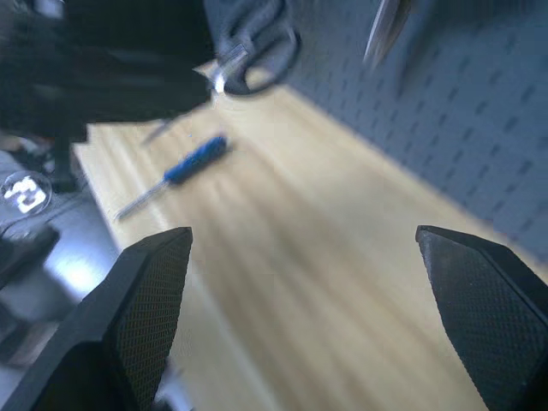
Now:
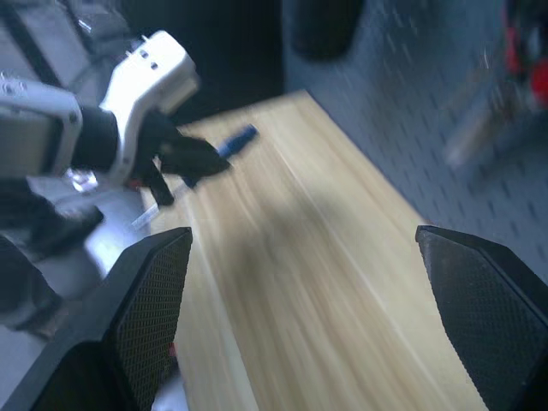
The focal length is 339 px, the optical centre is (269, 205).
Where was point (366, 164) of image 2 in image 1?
[306, 109]
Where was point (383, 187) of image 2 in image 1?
[325, 127]
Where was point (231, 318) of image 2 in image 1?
[198, 271]
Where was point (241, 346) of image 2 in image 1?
[212, 294]
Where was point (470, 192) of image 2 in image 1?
[400, 103]
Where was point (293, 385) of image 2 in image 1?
[269, 317]
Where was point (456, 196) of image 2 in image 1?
[390, 112]
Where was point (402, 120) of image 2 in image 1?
[328, 53]
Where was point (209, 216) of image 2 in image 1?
[159, 184]
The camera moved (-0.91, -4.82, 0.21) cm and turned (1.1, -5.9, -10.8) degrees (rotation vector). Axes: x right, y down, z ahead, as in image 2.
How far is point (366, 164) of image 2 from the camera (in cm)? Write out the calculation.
Match in image 1: (306, 109)
Lens distortion: small
Without the rotation = (306, 109) rotated by (-1.1, 5.9, 10.8) degrees = (358, 126)
Disparity in y = 126 - 164 = -38 px
Pixels from centre = 126 - 205 = -79 px
Depth = (focal length * move down - pixels from centre * move ahead) / disparity = (339 * (-4.82) - (-79) * 0.21) / (-38) = (-1633.98 - (-16.59)) / (-38) = -1617.39 / (-38) = 42.6 cm
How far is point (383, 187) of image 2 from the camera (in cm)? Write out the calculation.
Match in image 1: (325, 127)
Lens distortion: small
Without the rotation = (325, 127) rotated by (-1.1, 5.9, 10.8) degrees = (375, 147)
Disparity in y = 147 - 187 = -40 px
Pixels from centre = 147 - 205 = -58 px
Depth = (focal length * move down - pixels from centre * move ahead) / disparity = (339 * (-4.82) - (-58) * 0.21) / (-40) = (-1633.98 - (-12.18)) / (-40) = -1621.8 / (-40) = 40.5 cm
